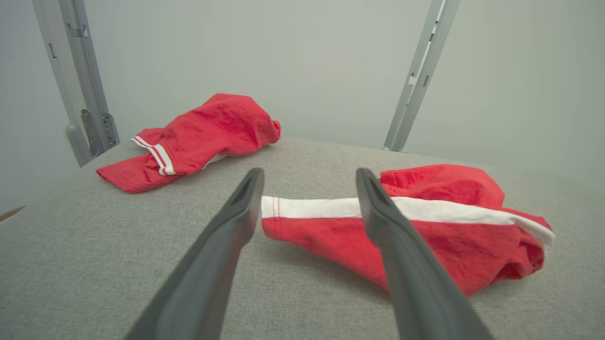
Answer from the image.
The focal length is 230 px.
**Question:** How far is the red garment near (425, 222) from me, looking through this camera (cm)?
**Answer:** Roughly 19.6 centimetres.

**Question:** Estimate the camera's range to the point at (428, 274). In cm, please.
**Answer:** Somewhere near 5.9 centimetres.

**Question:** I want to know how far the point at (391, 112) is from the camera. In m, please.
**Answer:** Depth: 0.761 metres.

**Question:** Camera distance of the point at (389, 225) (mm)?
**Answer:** 75 millimetres, roughly.

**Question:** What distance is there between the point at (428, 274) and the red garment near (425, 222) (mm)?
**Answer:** It comes to 157 millimetres.

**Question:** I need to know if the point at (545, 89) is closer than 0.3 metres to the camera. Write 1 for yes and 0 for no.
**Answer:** 0

